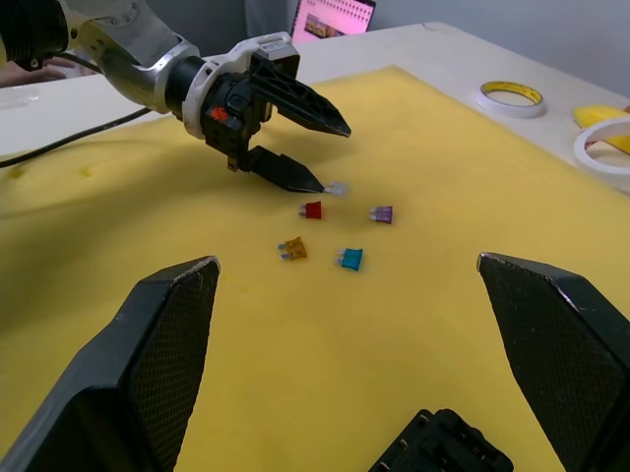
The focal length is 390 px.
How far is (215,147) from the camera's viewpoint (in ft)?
1.016

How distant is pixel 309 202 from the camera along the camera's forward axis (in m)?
0.325

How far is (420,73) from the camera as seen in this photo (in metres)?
0.594

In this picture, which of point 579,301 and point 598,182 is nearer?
point 579,301

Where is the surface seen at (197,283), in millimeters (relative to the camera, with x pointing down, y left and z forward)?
(11, 26, 86)

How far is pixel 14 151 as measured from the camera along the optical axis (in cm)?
37.5

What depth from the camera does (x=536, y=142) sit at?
455 millimetres

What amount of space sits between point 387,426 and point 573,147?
42.2 cm

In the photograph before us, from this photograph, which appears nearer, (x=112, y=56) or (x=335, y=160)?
(x=112, y=56)

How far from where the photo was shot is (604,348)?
0.200ft

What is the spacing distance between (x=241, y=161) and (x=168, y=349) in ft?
0.871

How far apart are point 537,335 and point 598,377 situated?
0.017 metres

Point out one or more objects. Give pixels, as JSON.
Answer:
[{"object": "clear-grey fuse", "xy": [337, 187]}]

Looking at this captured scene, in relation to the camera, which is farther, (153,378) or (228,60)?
(228,60)

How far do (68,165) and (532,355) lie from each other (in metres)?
0.398

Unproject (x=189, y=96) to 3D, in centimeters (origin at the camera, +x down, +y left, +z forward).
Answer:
(-10.2, 9.3, 28.6)

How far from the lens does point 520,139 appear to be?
1.401ft

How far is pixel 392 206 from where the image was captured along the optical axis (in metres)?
0.326
